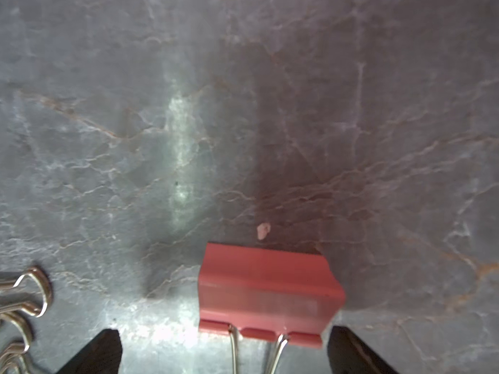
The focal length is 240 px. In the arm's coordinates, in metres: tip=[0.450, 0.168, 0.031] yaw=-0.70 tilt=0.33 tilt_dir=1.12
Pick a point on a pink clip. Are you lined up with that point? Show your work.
Pink clip: at (269, 289)
Spot straight below the gripper: (223, 336)
Offset right in the image ~ 0.017 m
Offset up in the image ~ 0.025 m
Image right, in the arm's axes = (cos(yaw), sin(yaw)) = (cos(-0.70), sin(-0.70)) = (0.765, -0.644)
Image up, in the arm's axes = (-sin(yaw), cos(yaw)) = (0.644, 0.765)
Move = offset right * image right + offset up * image up = 0.017 * (0.765, -0.644) + 0.025 * (0.644, 0.765) = (0.029, 0.008) m
Goal = tip + move = (0.450, 0.168) + (0.029, 0.008) = (0.479, 0.176) m
Distance to move = sqrt(0.029**2 + 0.008**2) = 0.030 m
Lined up (within 0.02 m)? 0.030 >= 0.02, so no
